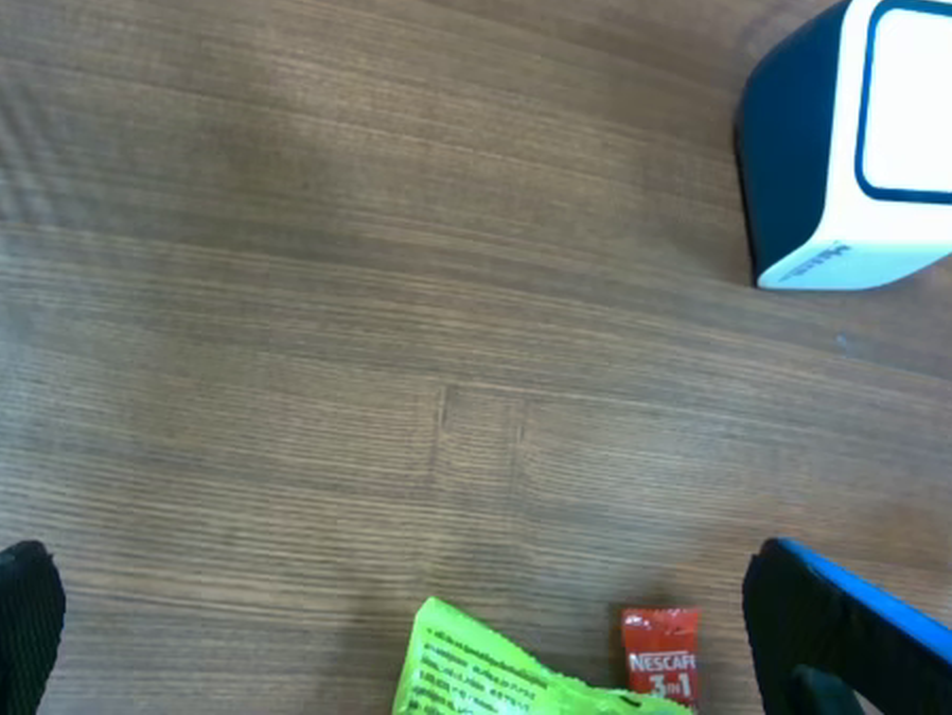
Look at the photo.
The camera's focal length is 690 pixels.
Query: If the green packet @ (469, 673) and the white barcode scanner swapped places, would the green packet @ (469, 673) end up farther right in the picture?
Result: yes
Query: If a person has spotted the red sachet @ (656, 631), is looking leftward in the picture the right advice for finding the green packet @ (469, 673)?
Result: yes
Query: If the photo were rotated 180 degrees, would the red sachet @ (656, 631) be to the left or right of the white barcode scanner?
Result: right
